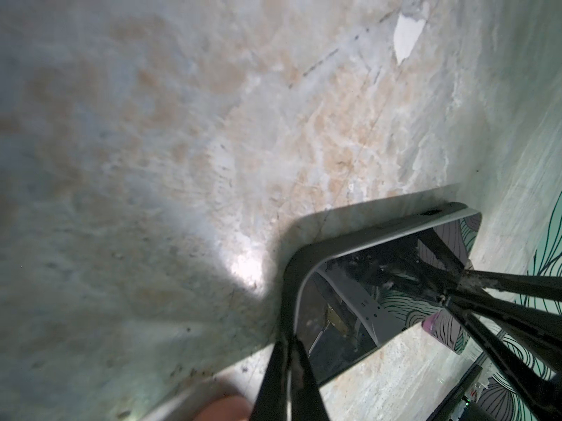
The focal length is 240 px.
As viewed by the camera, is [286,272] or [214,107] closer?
[214,107]

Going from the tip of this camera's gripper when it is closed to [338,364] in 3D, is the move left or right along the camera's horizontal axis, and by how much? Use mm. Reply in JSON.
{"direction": "right", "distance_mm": 26}

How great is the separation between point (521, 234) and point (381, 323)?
359 mm

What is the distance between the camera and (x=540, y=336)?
0.12 metres

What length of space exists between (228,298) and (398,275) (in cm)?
8.6

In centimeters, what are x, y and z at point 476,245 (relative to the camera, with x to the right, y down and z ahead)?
(19.1, 3.2, 22.3)

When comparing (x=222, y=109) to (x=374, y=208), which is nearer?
(x=222, y=109)

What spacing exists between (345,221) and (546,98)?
0.26 meters

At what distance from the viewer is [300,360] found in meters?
0.08

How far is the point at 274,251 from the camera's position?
3.42 inches

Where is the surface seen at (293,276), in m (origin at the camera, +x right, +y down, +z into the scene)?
(0.005, 0.023, 0.088)

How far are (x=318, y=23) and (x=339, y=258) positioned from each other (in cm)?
7.4

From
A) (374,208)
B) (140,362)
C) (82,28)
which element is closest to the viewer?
(82,28)

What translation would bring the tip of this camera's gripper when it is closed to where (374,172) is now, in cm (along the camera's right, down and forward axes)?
(4.1, -6.9, 1.4)

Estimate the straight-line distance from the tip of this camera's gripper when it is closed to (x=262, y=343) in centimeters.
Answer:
1.0

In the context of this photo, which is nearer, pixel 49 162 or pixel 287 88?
pixel 49 162

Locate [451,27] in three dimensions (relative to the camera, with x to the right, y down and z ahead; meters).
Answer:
(0.078, -0.078, 0.108)

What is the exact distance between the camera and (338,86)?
82mm

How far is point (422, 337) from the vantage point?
0.21 metres

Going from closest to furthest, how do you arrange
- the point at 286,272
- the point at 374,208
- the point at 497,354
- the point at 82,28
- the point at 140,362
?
the point at 82,28
the point at 140,362
the point at 286,272
the point at 374,208
the point at 497,354

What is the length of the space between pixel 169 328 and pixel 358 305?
0.08 m

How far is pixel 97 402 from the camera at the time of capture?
0.219 feet

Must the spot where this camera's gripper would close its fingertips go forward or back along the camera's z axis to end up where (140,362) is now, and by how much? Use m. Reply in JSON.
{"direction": "back", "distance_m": 0.022}

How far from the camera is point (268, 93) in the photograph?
0.228 feet

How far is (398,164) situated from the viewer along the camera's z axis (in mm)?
115

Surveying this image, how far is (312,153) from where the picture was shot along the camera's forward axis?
84mm

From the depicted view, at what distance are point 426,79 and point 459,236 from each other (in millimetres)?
90
